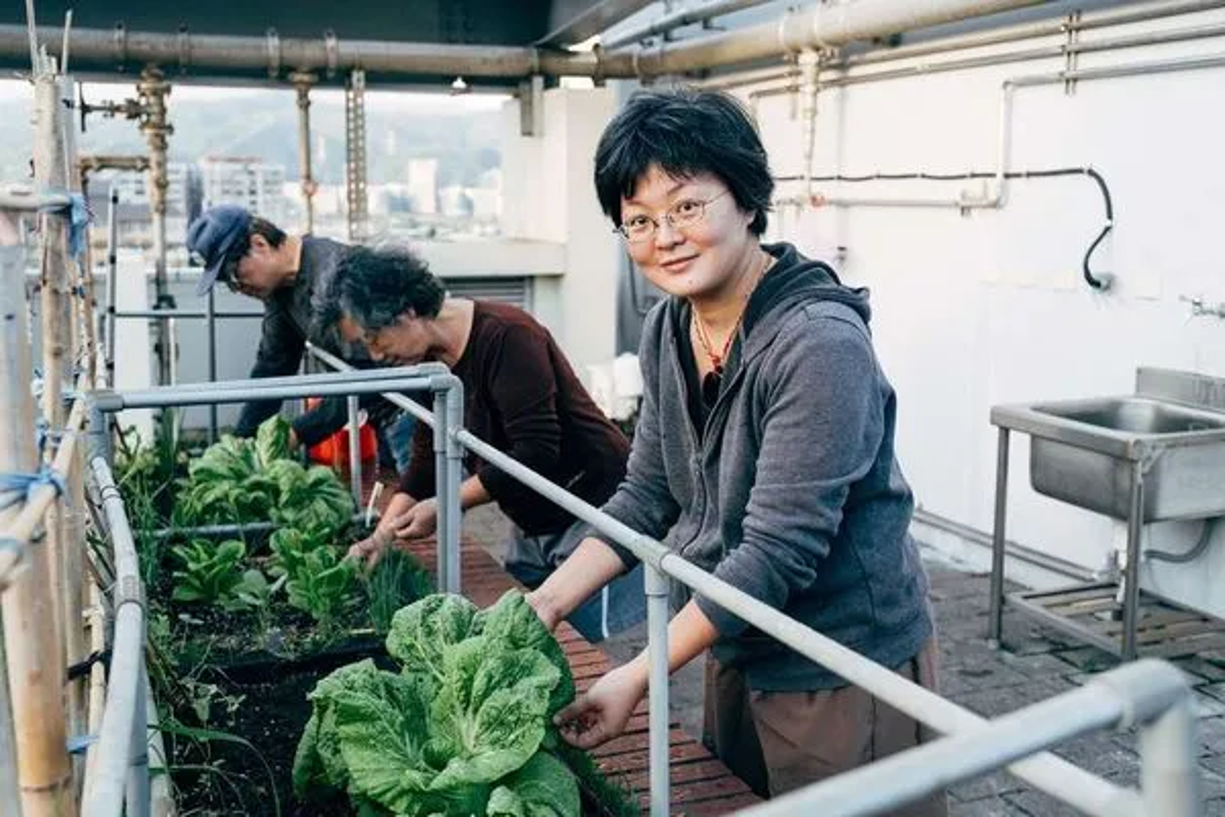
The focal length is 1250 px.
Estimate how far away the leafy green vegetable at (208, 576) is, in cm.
359.8
